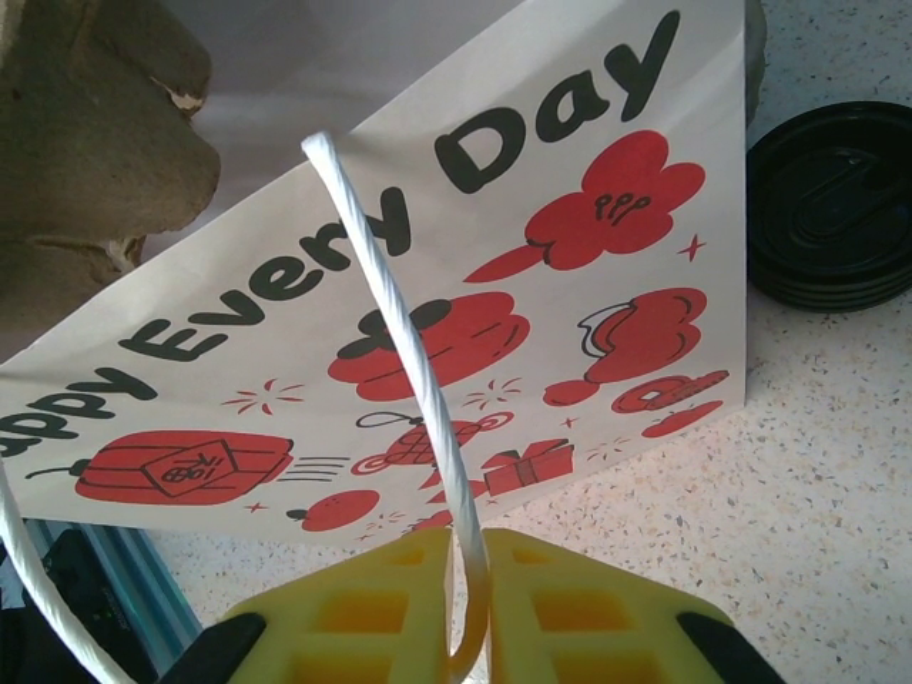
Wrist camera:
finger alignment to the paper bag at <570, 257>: Right 26 mm, up 32 mm.
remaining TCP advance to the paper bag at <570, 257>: 64 mm.
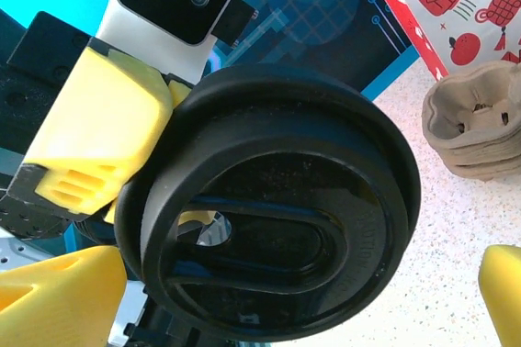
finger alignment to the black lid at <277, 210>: Left 6 mm, up 19 mm.
